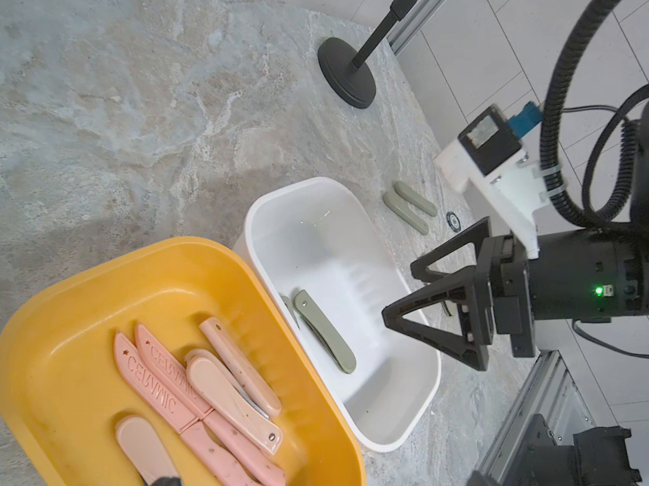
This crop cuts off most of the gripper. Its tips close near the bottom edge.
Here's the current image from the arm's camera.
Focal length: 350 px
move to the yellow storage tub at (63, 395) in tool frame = 17.2 centimetres to the left, 7.2 centimetres down, 10.9 centimetres forward
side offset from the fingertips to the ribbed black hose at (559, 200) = 13.7 centimetres to the right
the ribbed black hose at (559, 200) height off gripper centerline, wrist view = 3.8 centimetres up
